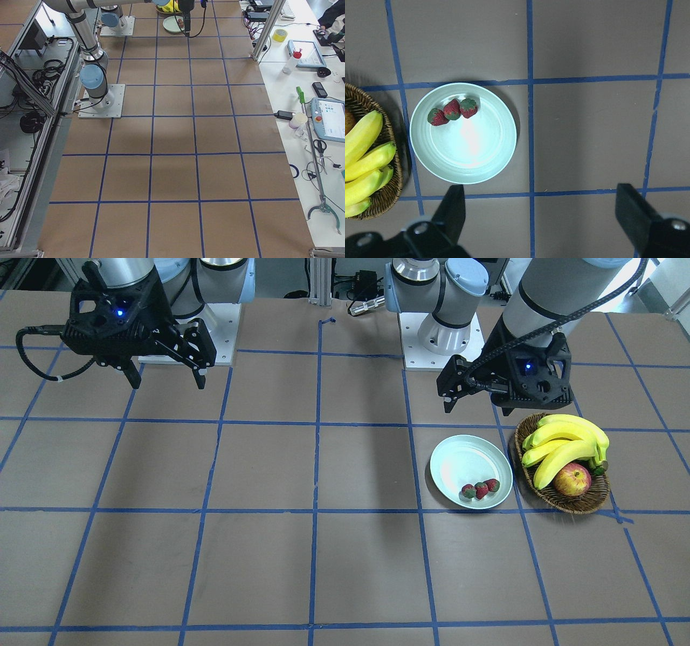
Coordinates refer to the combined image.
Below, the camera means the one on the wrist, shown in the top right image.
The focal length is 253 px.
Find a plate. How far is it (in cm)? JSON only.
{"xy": [469, 156], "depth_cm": 49.9}
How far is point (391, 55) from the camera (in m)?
0.45
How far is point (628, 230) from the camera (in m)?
0.13
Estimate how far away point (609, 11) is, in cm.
42.9
